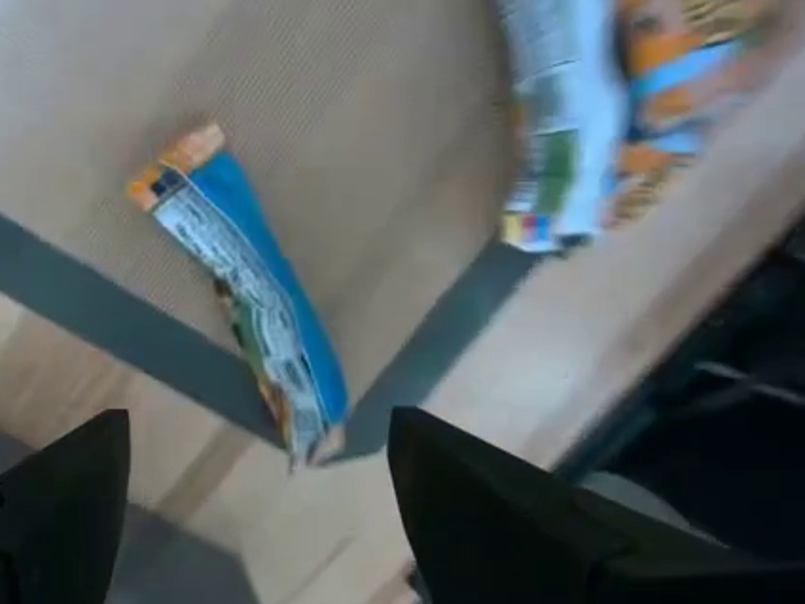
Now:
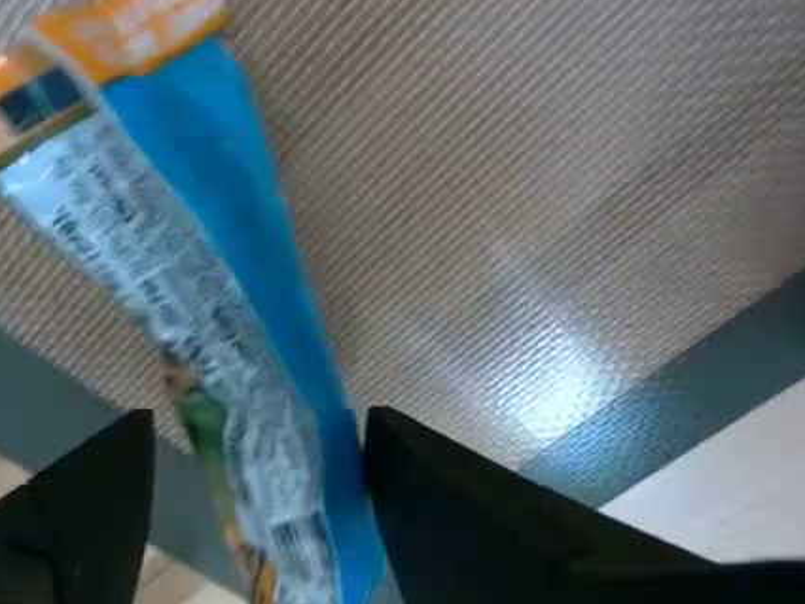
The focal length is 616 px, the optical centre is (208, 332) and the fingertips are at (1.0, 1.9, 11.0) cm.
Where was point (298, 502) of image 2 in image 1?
[291, 347]
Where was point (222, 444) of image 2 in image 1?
[249, 318]
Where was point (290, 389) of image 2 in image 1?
[278, 285]
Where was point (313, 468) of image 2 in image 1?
[295, 327]
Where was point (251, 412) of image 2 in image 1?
[263, 304]
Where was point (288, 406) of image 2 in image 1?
[278, 297]
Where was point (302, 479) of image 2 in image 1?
[290, 334]
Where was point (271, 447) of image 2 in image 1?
[274, 318]
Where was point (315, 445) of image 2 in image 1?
[291, 313]
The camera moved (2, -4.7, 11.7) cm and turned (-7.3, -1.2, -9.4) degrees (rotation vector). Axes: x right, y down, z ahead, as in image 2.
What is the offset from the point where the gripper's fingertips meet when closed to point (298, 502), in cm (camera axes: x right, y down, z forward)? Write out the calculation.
Match in image 1: (291, 347)
Lens distortion: small
Without the rotation = (291, 347) rotated by (7.3, 1.2, 9.4) degrees = (307, 283)
Disparity in y = 283 - 502 = -219 px
Pixels from centre = 283 - 332 = -49 px
Depth = (focal length · move down - pixels from centre · move ahead) / disparity = (616 · (-4.7) - (-49) · 11.7) / (-219) = (-2895.2 - (-573.3)) / (-219) = -2321.9 / (-219) = 10.6 cm
Right of the camera = (x - centre x) · depth / focal length = (298 - 208) · 10.6 / 616 = 1.5 cm
Down from the camera = (y - centre y) · depth / focal length = (502 - 332) · 10.6 / 616 = 2.9 cm
From the fingertips = (right, down, depth) - fingertips = (1.5, 2.9, 10.6) - (1.0, 1.9, 11.0) = (0.5, 1.0, -0.4) cm
Between the fingers? yes
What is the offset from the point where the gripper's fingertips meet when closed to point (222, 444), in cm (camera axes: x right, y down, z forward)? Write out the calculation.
Match in image 1: (249, 318)
Lens distortion: small
Without the rotation = (249, 318) rotated by (7.3, 1.2, 9.4) degrees = (271, 247)
Disparity in y = 247 - 444 = -197 px
Pixels from centre = 247 - 332 = -85 px
Depth = (focal length · move down - pixels from centre · move ahead) / disparity = (616 · (-4.7) - (-85) · 11.7) / (-197) = (-2895.2 - (-994.5)) / (-197) = -1900.7 / (-197) = 9.6 cm
Right of the camera = (x - centre x) · depth / focal length = (222 - 208) · 9.6 / 616 = 0.2 cm
Down from the camera = (y - centre y) · depth / focal length = (444 - 332) · 9.6 / 616 = 1.7 cm
From the fingertips = (right, down, depth) - fingertips = (0.2, 1.7, 9.6) - (1.0, 1.9, 11.0) = (-0.8, -0.2, -1.4) cm
Between the fingers? yes
